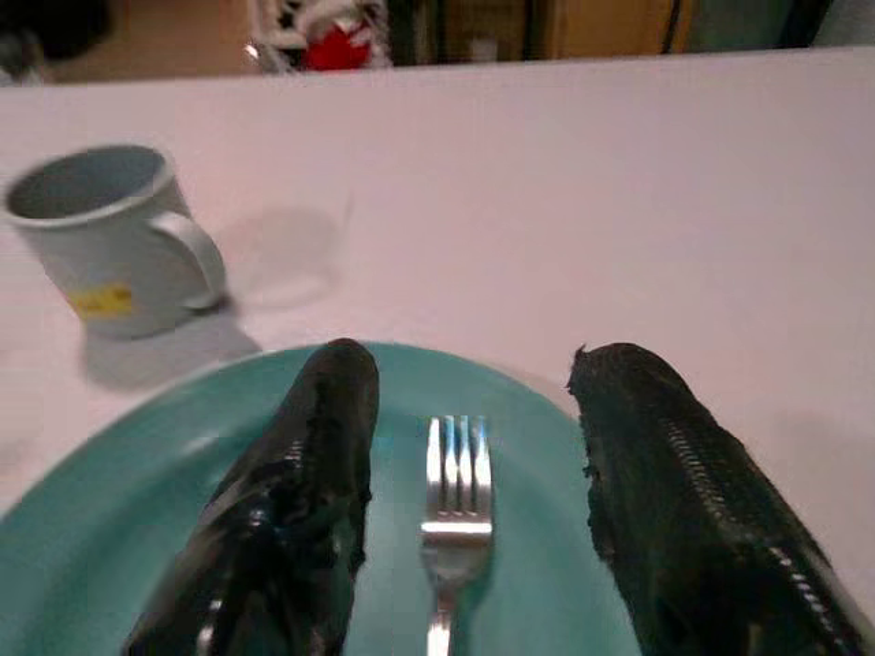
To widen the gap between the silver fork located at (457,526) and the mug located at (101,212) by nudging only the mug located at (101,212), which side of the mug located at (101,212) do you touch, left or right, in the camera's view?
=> right
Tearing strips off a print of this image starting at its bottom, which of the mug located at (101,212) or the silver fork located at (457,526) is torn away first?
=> the silver fork
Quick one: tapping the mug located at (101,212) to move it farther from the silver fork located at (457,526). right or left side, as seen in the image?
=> right
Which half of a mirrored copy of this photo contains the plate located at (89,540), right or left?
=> right
